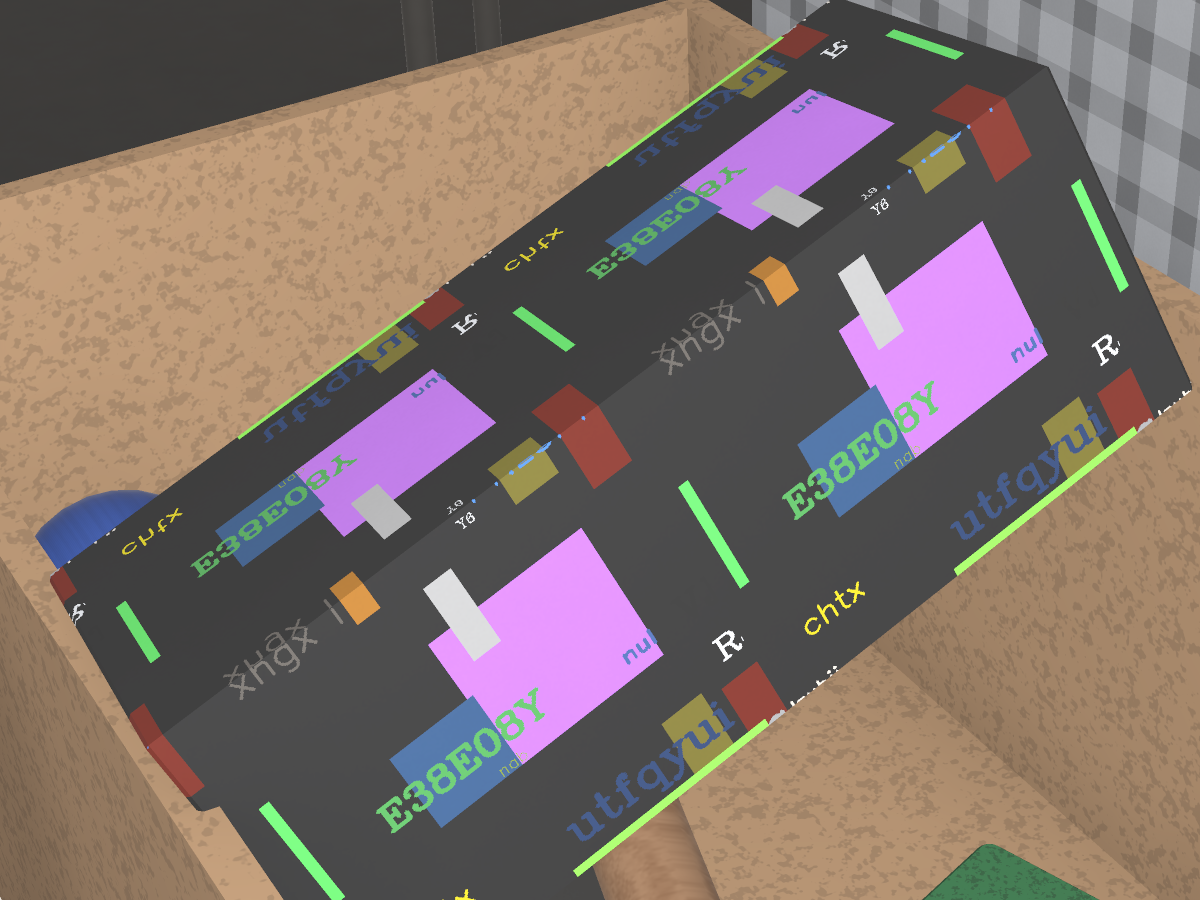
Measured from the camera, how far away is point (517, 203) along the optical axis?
0.68 metres

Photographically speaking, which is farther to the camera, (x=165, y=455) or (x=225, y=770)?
(x=165, y=455)

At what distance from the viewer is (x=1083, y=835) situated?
631 millimetres

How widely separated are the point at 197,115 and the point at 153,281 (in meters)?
2.16

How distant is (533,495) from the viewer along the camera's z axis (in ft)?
1.35

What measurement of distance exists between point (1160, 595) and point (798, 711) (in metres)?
0.14

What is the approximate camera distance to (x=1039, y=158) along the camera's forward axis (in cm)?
43.2

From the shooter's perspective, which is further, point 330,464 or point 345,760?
point 330,464

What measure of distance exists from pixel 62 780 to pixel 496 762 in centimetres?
11.1

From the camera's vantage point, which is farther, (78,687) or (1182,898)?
(1182,898)

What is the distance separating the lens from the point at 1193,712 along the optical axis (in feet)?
1.88

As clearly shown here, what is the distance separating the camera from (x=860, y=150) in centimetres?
43.6

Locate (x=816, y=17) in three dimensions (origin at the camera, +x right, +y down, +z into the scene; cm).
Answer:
(4.4, -8.8, 48.8)

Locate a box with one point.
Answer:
(636,473)

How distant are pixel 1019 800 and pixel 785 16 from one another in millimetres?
508

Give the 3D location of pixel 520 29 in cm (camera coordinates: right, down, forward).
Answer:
(-9.7, -51.1, 290.3)

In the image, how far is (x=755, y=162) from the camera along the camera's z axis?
17.80 inches

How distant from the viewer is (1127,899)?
611 millimetres
